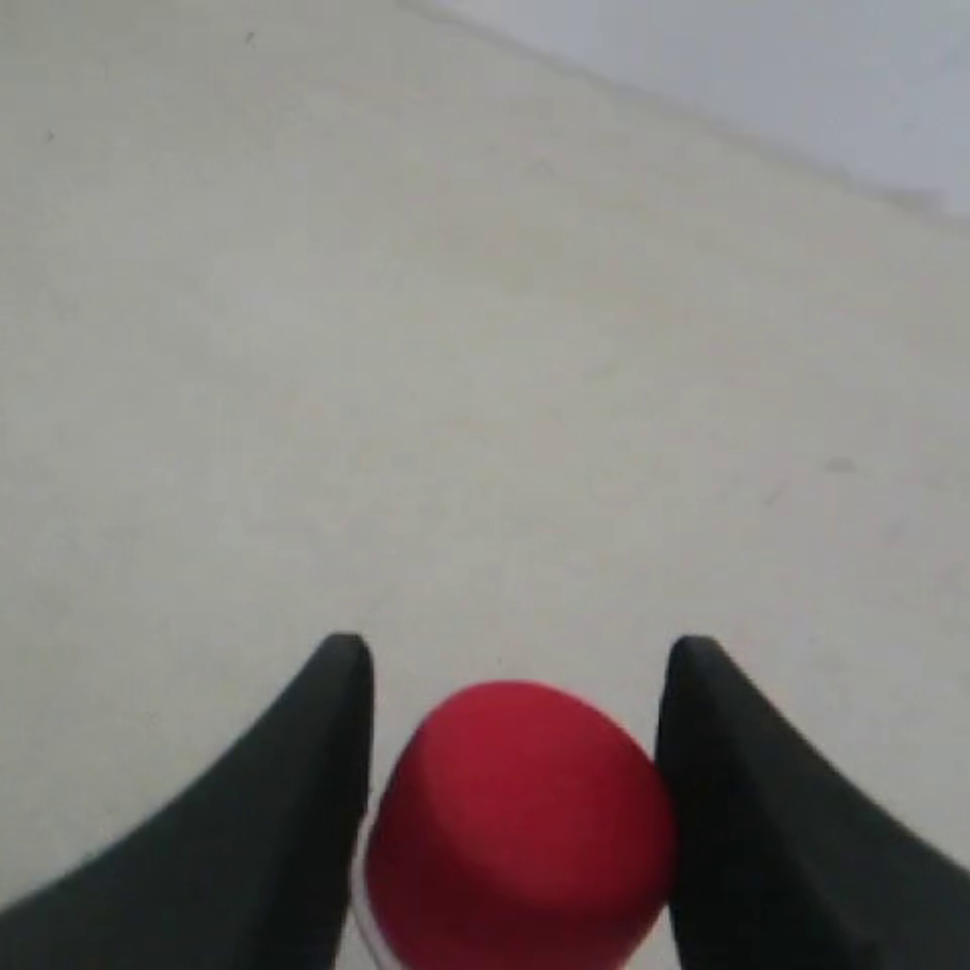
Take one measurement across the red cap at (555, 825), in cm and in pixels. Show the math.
Actual size: about 3.1 cm
Edges: (372, 825), (673, 825)
Apparent size = 673 - 372 = 301 px
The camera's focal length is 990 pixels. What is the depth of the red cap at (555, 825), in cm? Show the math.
Distance from the camera = focal length * actual size / apparent size = 990 * 3.1 / 301 = 10.2 cm
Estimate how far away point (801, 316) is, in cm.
37.6
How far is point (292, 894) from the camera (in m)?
0.080
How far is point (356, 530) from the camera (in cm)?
34.4
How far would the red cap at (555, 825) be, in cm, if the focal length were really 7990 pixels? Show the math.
Distance from the camera = focal length * actual size / apparent size = 7990 * 3.1 / 301 = 82.3 cm
